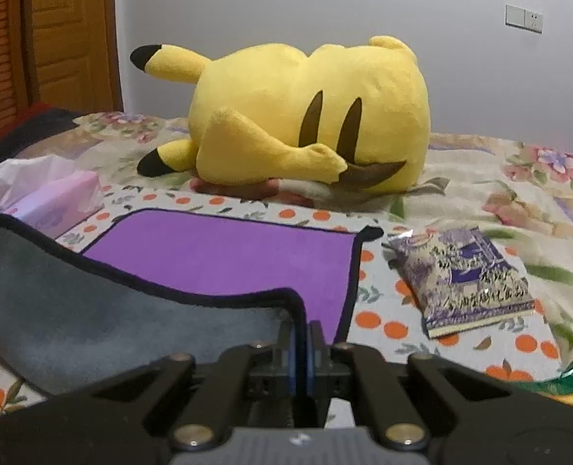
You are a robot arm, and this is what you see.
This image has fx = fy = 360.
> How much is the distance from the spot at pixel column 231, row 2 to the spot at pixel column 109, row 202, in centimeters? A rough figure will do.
Around 139 cm
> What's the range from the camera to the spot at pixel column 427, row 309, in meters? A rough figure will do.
Around 0.27 m
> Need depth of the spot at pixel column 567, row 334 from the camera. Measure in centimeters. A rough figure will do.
Around 25 cm
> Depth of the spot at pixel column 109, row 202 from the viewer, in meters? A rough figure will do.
Around 0.49 m
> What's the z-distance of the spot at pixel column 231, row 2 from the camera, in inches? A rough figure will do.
Around 56 in
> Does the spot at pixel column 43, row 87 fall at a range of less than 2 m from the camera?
Yes
